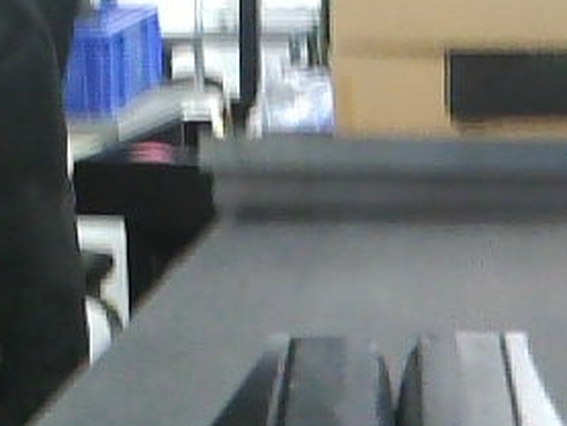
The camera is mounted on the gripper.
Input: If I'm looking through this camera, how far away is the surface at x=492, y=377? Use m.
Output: 0.099
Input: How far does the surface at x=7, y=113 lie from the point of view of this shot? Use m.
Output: 0.951
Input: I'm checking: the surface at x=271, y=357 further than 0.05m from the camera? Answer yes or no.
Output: yes
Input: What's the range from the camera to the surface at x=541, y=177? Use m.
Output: 0.903
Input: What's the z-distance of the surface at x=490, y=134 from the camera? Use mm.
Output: 897
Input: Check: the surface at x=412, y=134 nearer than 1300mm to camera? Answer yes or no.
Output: yes
